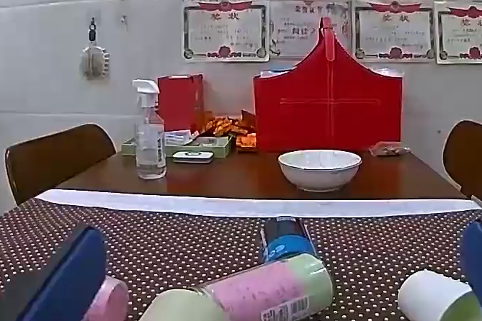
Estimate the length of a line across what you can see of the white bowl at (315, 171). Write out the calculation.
Physical size ≈ 14.3 cm
Opposite edges: (282, 170), (356, 170)
Apparent size = 356 − 282 = 74 px
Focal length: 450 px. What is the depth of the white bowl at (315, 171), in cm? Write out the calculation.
Distance from the camera = focal length × physical size ÷ apparent size = 450 × 14.3 ÷ 74 = 87.0 cm
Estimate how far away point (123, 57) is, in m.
1.41
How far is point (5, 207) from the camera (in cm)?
146.8
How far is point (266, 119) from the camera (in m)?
1.23
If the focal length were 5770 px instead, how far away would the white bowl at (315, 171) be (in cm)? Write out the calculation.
Distance from the camera = focal length × physical size ÷ apparent size = 5770 × 14.3 ÷ 74 = 1115.0 cm
